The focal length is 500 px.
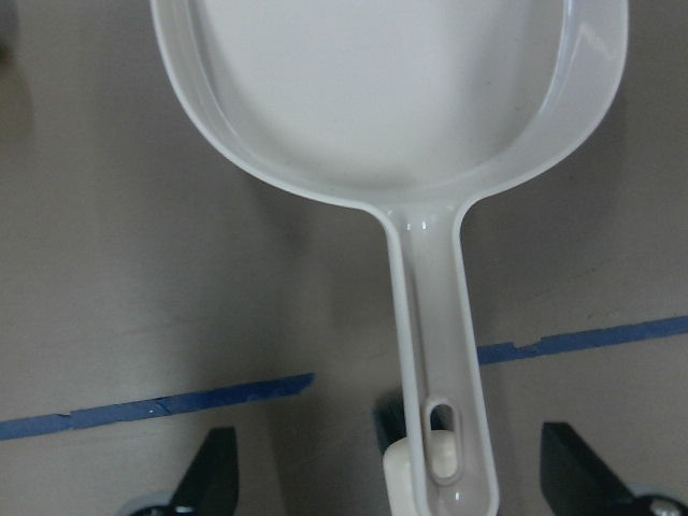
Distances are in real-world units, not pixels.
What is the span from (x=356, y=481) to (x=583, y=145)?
0.743 feet

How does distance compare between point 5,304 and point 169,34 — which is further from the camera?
point 5,304

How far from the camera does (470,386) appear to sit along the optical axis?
0.642 feet

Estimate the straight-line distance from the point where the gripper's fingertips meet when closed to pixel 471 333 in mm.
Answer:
60

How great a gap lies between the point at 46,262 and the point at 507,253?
25.1cm

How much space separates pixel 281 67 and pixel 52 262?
16.2 centimetres

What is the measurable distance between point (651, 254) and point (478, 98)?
0.435 ft

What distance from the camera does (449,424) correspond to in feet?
0.663

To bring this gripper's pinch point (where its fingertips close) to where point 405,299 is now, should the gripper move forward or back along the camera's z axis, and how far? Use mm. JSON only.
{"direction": "forward", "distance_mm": 40}

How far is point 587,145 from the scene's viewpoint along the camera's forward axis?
28.2 cm

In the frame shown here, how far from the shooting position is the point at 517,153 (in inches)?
10.25

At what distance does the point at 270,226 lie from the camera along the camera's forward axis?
27.3 cm

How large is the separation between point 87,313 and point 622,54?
29.4 centimetres

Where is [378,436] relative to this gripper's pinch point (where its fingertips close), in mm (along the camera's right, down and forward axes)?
(5, 39, 112)

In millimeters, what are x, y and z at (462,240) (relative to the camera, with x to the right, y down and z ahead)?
(65, -11, 278)

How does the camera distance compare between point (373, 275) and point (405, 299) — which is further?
point (373, 275)

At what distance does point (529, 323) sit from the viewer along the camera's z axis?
0.279 metres

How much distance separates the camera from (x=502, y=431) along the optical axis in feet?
0.912

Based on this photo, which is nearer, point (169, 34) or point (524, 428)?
point (169, 34)

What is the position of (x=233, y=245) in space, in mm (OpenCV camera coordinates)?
(-62, -8, 272)

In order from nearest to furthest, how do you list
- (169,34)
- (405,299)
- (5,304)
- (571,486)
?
(571,486)
(405,299)
(169,34)
(5,304)

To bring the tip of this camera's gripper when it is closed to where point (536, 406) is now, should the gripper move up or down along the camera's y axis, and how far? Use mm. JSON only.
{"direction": "down", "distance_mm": 25}

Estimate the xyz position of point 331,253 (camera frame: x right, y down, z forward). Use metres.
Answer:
(-0.008, -0.004, 0.274)

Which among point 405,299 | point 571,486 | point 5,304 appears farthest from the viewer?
point 5,304

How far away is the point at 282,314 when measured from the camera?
27.3 centimetres

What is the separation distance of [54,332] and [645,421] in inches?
13.03

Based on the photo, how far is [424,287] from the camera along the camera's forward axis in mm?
207
